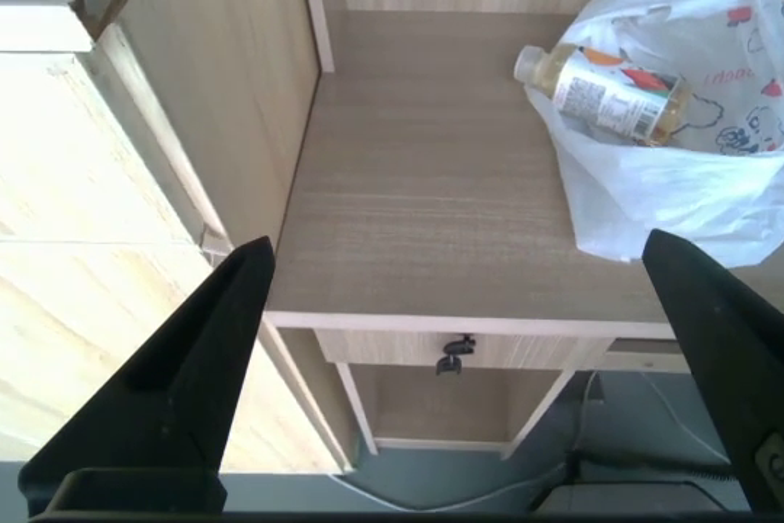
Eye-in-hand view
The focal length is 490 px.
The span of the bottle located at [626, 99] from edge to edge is 7 cm.
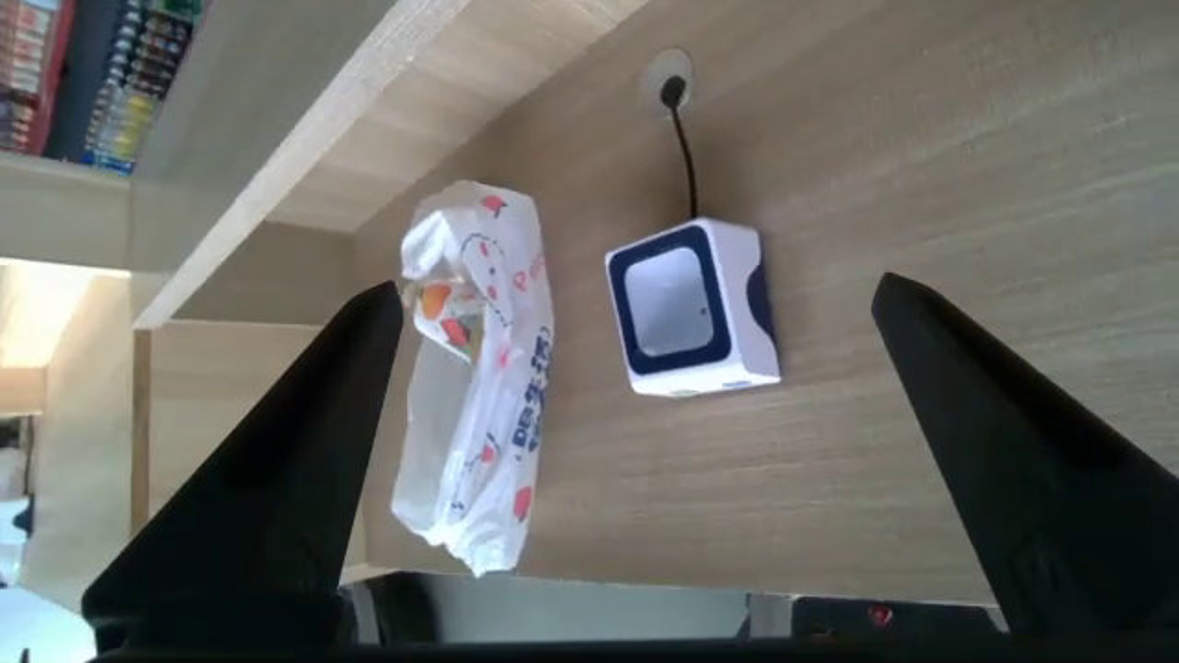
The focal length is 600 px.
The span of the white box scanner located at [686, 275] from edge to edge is 10 cm.
